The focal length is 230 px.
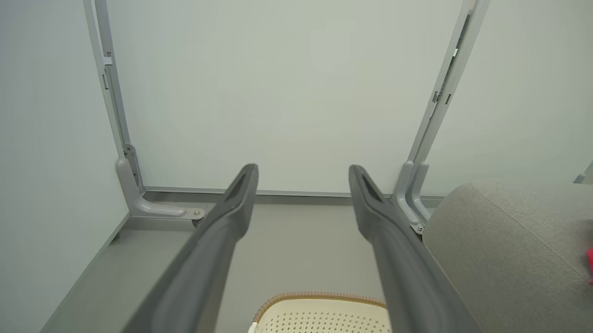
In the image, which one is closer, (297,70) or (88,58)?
(88,58)

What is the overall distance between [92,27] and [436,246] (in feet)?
3.148

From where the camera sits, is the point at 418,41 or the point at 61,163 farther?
the point at 418,41

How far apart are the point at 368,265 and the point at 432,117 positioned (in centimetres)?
54.3

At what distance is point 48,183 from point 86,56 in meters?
0.265

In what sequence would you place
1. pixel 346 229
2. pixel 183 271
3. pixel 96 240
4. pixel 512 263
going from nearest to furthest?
pixel 183 271, pixel 512 263, pixel 96 240, pixel 346 229

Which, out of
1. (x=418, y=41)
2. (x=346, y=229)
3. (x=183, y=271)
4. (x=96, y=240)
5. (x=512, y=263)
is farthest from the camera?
(x=346, y=229)

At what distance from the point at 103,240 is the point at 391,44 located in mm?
936

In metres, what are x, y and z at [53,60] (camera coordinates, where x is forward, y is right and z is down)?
(0.373, -0.430, -0.176)

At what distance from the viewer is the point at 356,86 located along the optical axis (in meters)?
0.700

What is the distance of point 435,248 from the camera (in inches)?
23.48

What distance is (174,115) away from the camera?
0.673m

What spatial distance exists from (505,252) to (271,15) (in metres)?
0.748

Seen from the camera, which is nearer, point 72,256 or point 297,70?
point 72,256

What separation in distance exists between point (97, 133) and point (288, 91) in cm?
49.0

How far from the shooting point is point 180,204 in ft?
2.733

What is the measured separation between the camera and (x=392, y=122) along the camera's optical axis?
30.37 inches

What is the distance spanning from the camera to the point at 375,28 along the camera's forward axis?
631mm

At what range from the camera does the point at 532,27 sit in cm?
66.6

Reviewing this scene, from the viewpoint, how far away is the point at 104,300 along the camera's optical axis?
515 millimetres

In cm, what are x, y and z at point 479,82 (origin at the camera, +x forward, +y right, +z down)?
(73.6, 60.8, -25.8)

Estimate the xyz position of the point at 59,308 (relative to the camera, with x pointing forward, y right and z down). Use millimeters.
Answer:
(409, -465, 292)

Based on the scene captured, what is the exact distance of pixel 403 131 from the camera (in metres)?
0.792
